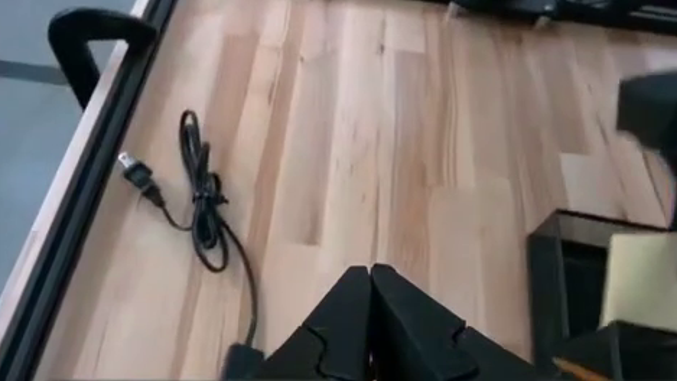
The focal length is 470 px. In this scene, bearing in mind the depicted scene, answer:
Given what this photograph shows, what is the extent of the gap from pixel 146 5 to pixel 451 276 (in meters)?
0.400

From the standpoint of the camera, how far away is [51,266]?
13.09 inches

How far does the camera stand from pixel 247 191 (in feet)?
1.297

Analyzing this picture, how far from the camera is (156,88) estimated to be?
0.443 metres

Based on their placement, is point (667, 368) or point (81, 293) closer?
point (667, 368)

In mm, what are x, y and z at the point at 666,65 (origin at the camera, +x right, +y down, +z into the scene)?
(376, -143, 540)

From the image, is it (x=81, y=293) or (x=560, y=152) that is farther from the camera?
(x=560, y=152)

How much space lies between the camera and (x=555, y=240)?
36.4cm

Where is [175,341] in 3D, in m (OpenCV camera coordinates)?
(-0.115, 0.106, 0.322)

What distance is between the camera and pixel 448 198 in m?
0.413

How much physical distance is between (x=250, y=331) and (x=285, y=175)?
13.9 cm

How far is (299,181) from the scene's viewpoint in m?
0.406

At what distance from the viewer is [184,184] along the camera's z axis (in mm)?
390

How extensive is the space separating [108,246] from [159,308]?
66 mm

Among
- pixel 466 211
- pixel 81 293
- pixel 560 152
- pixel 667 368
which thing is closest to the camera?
pixel 667 368

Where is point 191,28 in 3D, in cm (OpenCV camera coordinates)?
(-15.4, -16.9, 49.2)

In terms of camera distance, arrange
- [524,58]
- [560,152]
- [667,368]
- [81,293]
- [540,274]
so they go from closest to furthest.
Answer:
1. [667,368]
2. [81,293]
3. [540,274]
4. [560,152]
5. [524,58]

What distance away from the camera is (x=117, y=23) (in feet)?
1.417

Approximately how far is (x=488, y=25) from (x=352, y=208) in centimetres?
30.0

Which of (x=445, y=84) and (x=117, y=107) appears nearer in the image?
(x=117, y=107)

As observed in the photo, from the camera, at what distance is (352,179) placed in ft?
1.355

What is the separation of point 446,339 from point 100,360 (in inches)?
12.41

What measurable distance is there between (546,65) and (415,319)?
517 millimetres
